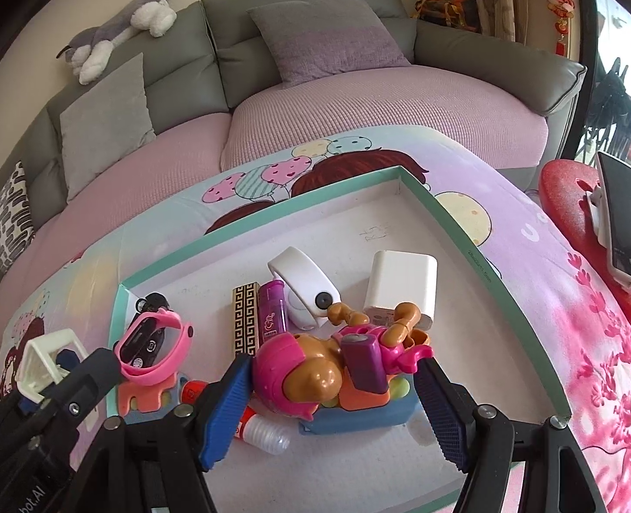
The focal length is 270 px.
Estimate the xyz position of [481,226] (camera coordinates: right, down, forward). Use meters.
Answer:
(0.138, -0.029, 0.194)

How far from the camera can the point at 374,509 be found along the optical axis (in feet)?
0.311

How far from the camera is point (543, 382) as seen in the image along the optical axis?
100 millimetres

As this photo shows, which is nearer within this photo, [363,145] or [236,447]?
[236,447]

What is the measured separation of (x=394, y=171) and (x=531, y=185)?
2.336 ft

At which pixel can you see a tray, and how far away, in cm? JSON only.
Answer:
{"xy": [450, 225], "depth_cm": 17.6}

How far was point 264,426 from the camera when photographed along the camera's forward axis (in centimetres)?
12.4

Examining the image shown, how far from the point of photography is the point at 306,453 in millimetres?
124

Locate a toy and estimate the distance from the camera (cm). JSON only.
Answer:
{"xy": [328, 369], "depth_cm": 9.2}

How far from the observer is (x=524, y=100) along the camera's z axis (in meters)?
0.455

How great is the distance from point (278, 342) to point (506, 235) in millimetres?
199

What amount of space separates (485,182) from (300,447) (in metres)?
0.289

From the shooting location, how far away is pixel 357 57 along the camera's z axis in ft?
2.075

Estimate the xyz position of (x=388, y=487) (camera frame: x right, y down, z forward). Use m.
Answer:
(0.038, 0.125, 0.102)

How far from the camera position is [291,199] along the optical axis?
219mm

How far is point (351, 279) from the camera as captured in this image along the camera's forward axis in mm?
192

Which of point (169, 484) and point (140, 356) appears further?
point (140, 356)

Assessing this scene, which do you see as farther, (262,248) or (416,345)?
(262,248)

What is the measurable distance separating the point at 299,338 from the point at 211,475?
126 mm
